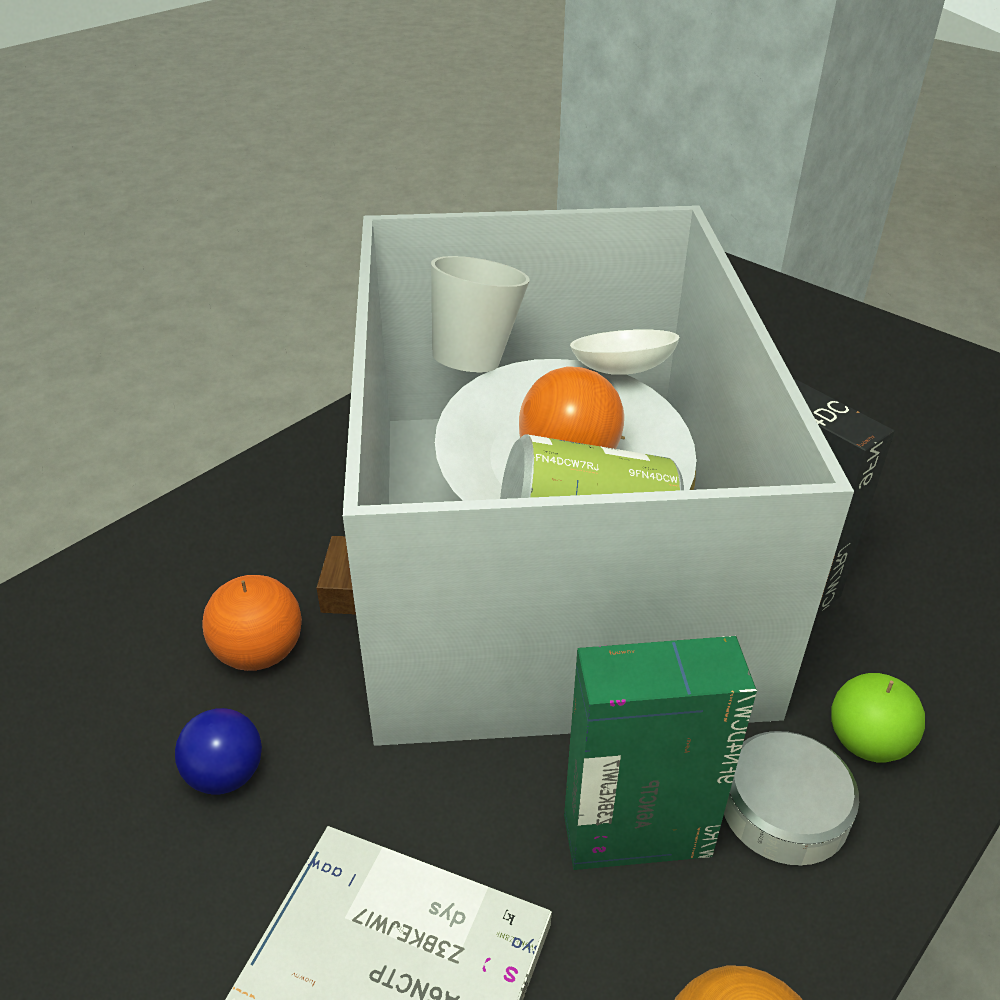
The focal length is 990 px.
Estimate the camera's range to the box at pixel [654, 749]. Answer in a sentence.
Looking through the camera, the box at pixel [654, 749] is about 557 millimeters away.

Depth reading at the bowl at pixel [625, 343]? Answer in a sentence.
The bowl at pixel [625, 343] has a depth from the camera of 852 millimeters.

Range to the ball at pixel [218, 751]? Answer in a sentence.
Seen from the camera, the ball at pixel [218, 751] lies at a depth of 644 millimeters.

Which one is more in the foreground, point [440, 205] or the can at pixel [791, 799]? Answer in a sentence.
When point [440, 205] and the can at pixel [791, 799] are compared by distance to the camera, the closer is the can at pixel [791, 799].

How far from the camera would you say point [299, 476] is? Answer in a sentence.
Measured from the camera, point [299, 476] is 940 millimeters away.

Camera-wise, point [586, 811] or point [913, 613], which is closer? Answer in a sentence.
Of point [586, 811] and point [913, 613], the lower depth value goes to point [586, 811].

